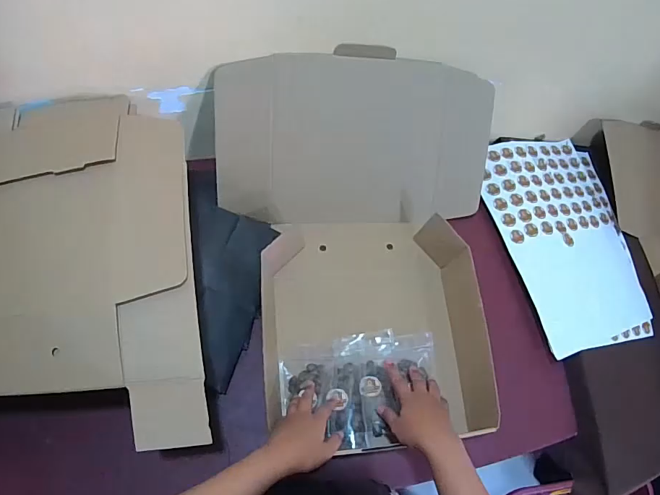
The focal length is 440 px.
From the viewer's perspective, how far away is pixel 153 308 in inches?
20.08

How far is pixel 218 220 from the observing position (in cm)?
73.9

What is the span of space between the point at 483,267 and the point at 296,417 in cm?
45.6

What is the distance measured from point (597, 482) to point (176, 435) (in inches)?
29.48

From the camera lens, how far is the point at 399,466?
2.088ft

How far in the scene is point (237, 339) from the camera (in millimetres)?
682

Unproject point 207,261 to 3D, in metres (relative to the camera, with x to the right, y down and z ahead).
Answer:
(-0.199, 0.021, 0.706)

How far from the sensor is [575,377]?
69.9 cm

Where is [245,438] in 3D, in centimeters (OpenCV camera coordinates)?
(-12.7, 28.5, 61.3)

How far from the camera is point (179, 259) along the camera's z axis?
54.1 cm

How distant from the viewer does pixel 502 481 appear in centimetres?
130.5

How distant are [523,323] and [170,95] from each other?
0.731 meters

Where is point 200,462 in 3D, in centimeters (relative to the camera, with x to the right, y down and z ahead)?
(-18.4, 30.4, 55.7)

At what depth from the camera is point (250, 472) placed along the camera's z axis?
0.438 metres

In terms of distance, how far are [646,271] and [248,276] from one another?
878mm

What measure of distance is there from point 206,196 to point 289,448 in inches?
17.23

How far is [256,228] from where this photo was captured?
76.9 centimetres
